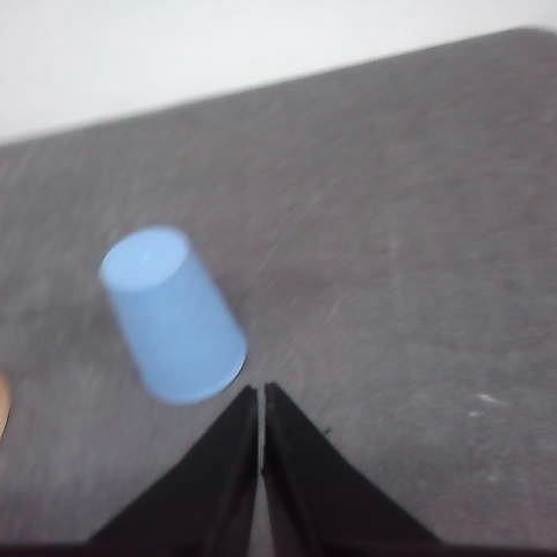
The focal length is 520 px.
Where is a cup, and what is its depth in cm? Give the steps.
Location: (181, 331)
Edges: (124, 237), (213, 394)
Apparent size = √((213 − 124)² + (394 − 237)²) = 180 px
Physical size ≈ 12.6 cm
Depth = focal length × physical size / apparent size = 520 × 12.6 / 180 = 36.4 cm
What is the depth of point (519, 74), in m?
0.605
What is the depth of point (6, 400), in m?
0.405
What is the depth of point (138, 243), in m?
0.342
